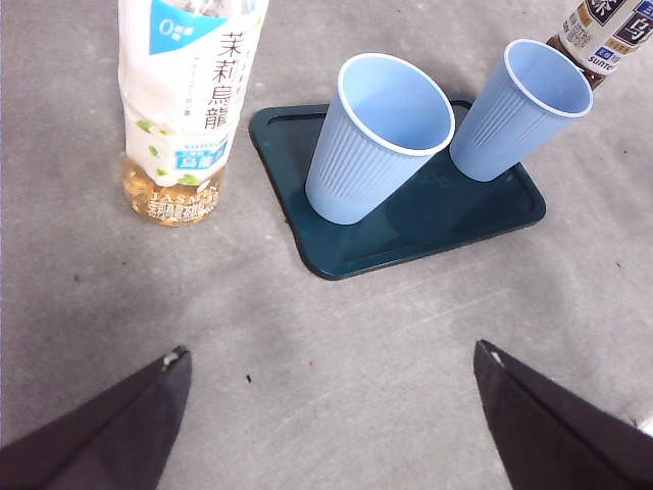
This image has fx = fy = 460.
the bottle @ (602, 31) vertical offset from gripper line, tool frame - up: 10.5cm
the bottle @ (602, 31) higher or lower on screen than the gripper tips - higher
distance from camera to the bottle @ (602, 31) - 40.2cm
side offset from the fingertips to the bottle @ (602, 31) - right: 23.1cm
